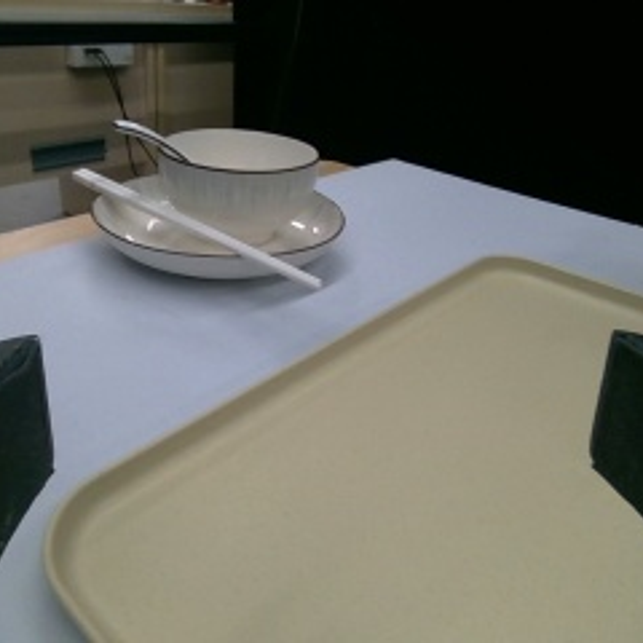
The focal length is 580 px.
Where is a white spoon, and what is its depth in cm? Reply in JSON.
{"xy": [127, 127], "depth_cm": 37.6}
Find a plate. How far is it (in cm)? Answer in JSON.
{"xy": [170, 258], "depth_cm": 34.7}
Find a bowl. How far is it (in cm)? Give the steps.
Pixel: (237, 183)
Opposite edges: (160, 165), (309, 198)
Apparent span = √((309 - 160)² + (198 - 165)²) = 153 px
Actual span ≈ 10.2 cm
Depth = focal length · actual span / apparent span = 580 · 10.2 / 153 = 38.7 cm
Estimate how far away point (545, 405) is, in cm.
28.5
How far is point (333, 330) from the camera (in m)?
0.34
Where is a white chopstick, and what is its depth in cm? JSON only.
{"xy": [183, 221], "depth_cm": 37.2}
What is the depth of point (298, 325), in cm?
34.4
